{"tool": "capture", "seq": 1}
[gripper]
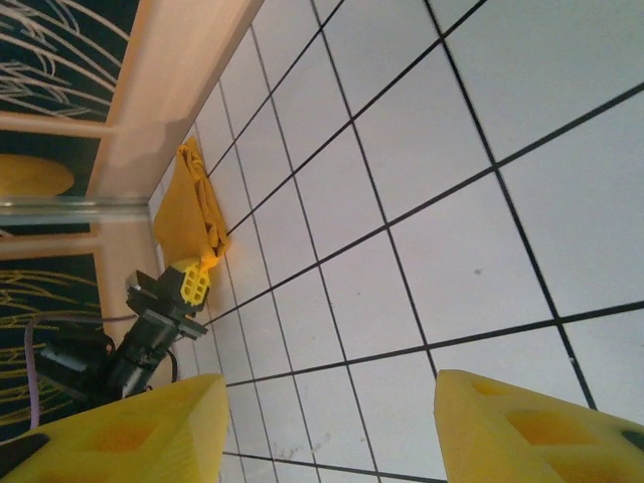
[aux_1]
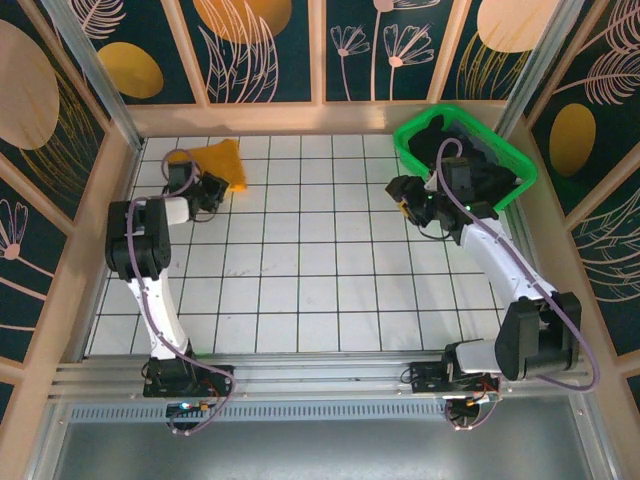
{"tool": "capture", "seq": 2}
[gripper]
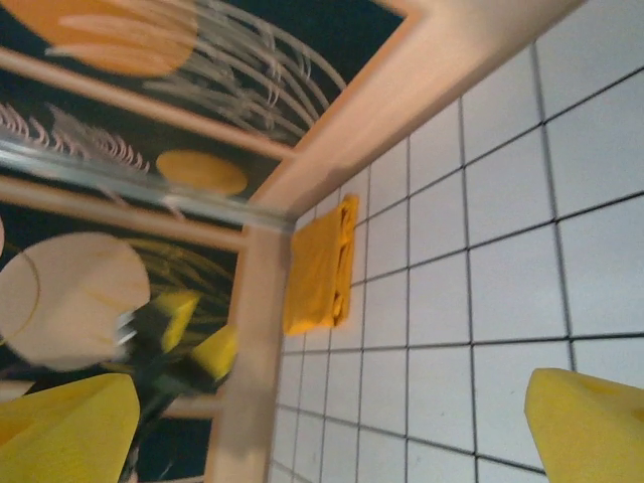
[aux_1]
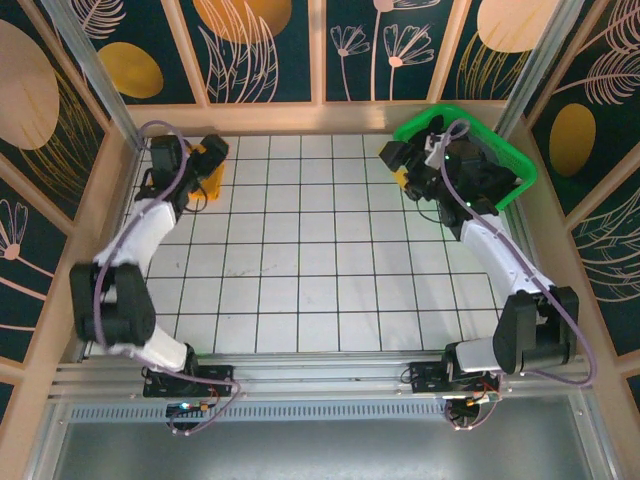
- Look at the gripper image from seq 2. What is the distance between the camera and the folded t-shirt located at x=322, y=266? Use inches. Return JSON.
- {"value_in": 26.4}
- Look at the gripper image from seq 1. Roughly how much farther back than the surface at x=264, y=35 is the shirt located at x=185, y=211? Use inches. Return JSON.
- {"value_in": 6.5}
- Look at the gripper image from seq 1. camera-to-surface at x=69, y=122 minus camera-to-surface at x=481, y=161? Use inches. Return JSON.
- {"value_in": 12.7}
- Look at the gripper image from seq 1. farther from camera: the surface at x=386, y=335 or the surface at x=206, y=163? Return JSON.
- {"value": "surface at x=206, y=163"}
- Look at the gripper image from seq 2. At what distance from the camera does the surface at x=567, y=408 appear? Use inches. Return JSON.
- {"value_in": 3.1}
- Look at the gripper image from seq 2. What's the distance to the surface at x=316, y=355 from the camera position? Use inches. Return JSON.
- {"value_in": 27.0}
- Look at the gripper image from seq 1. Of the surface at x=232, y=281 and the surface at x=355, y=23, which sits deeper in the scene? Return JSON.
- {"value": "surface at x=232, y=281"}
